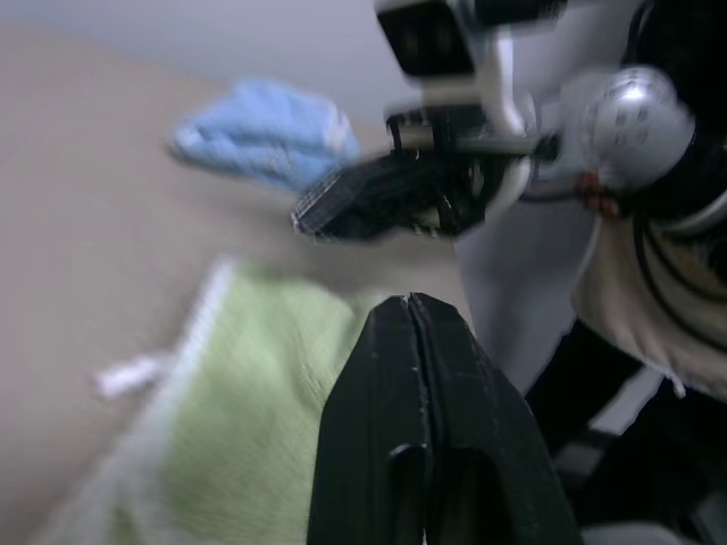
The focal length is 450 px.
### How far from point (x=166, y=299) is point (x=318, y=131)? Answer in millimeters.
Approximately 220 millimeters.

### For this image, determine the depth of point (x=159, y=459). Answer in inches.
I'd estimate 6.3 inches.

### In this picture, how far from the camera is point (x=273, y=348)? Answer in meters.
The depth is 0.219 meters.

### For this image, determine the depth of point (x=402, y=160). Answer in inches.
The depth is 7.9 inches.

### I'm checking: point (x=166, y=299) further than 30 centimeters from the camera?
no

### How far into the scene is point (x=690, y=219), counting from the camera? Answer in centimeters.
That's 27.8 centimeters.

